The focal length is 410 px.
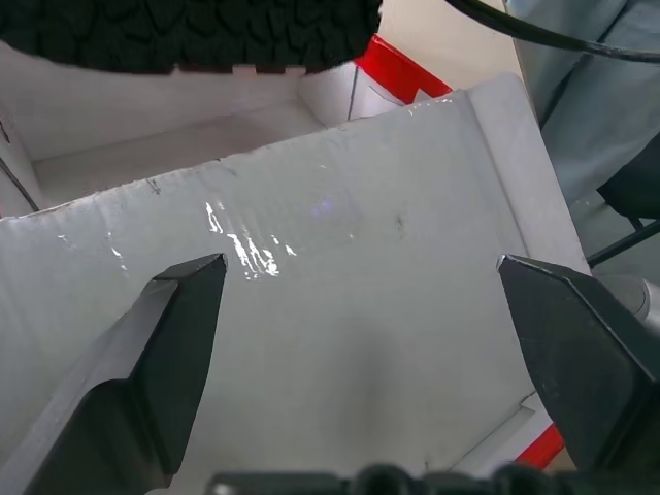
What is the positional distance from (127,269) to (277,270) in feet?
0.155

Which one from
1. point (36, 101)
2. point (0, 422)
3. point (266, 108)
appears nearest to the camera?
point (0, 422)

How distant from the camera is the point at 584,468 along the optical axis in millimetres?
72

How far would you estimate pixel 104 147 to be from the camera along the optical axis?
0.279 metres

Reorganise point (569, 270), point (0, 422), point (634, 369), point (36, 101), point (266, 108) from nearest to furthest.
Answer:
point (634, 369), point (569, 270), point (0, 422), point (36, 101), point (266, 108)

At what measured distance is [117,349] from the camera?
6.5cm

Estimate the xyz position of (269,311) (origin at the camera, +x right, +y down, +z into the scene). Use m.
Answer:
(-0.020, 0.021, 0.137)

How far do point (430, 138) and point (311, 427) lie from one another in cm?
12.6

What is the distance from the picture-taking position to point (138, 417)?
0.064 meters

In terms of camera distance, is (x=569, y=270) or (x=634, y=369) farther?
(x=569, y=270)

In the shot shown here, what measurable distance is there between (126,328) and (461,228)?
0.463ft

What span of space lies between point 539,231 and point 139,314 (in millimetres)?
173

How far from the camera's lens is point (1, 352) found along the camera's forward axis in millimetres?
108

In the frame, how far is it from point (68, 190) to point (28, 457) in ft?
0.824

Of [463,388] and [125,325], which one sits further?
[463,388]

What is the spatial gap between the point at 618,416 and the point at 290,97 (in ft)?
1.053

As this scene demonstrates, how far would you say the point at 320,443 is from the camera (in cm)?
13.8

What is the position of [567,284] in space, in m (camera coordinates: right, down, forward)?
(0.047, 0.007, 0.079)

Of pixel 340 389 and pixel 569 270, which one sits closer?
pixel 569 270

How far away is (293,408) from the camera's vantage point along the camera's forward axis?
5.34 inches

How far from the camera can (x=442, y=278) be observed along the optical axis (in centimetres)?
16.6

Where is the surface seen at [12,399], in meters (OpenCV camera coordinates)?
(-0.085, 0.041, 0.108)

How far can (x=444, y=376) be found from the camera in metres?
0.161
